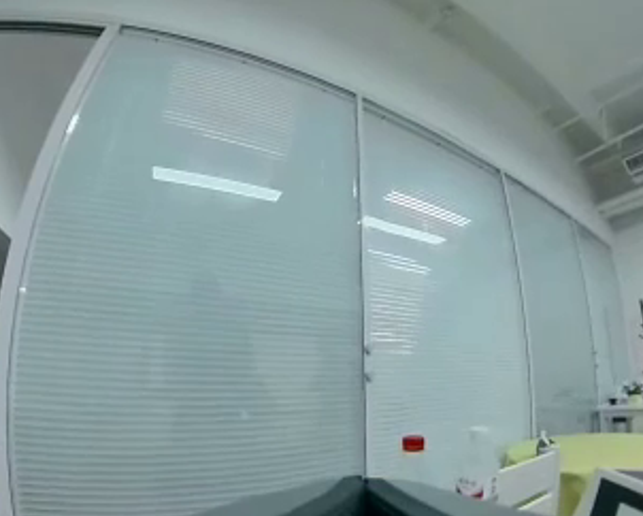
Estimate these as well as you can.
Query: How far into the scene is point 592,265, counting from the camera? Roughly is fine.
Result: 2.37 meters, roughly.
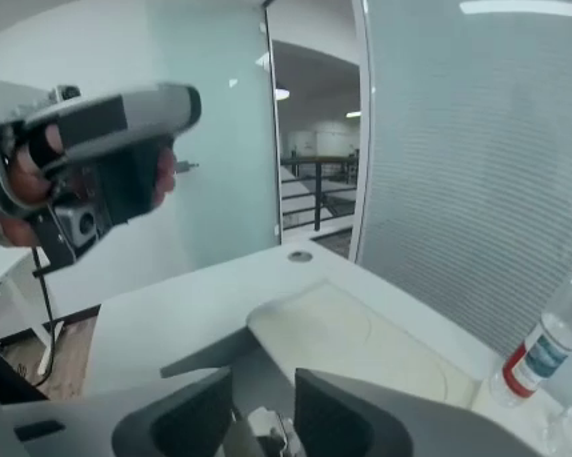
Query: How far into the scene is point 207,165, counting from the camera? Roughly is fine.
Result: 1.50 meters, roughly.
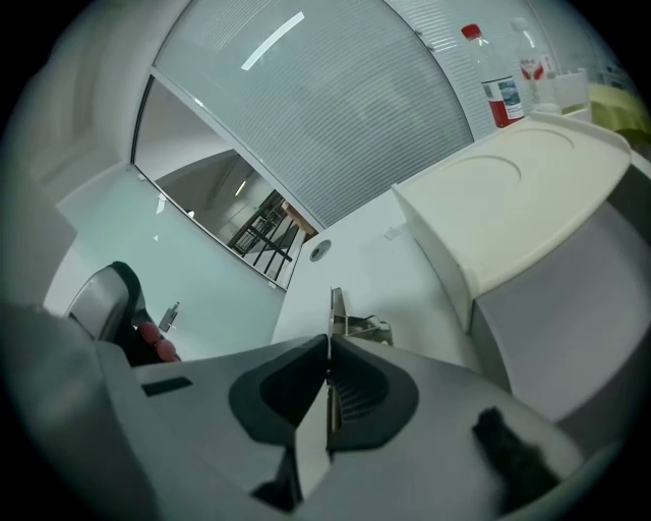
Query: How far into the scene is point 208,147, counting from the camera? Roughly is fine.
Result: 1.77 meters, roughly.
